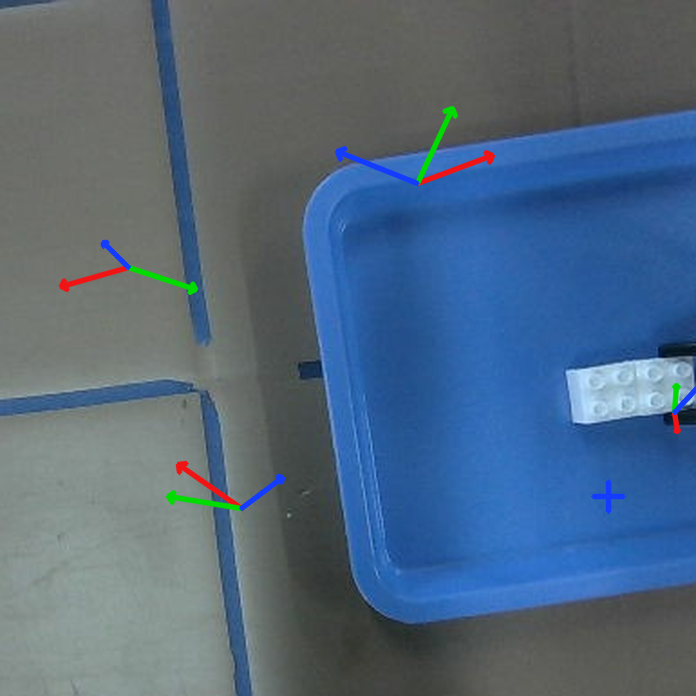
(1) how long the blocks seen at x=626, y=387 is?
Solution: 7.1 cm
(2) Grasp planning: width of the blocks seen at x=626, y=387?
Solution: 3.3 cm
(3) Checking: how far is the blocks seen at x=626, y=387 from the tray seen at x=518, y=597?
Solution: 13.7 cm
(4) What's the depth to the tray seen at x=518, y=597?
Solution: 48.5 cm
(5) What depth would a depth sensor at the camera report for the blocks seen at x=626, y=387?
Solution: 48.4 cm
